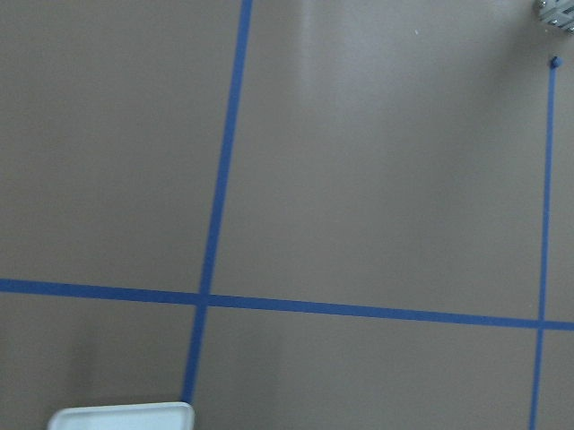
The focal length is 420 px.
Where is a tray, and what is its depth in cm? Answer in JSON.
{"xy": [120, 417], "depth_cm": 33.6}
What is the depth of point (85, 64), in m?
0.346
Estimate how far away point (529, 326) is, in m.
0.488
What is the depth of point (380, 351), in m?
0.421
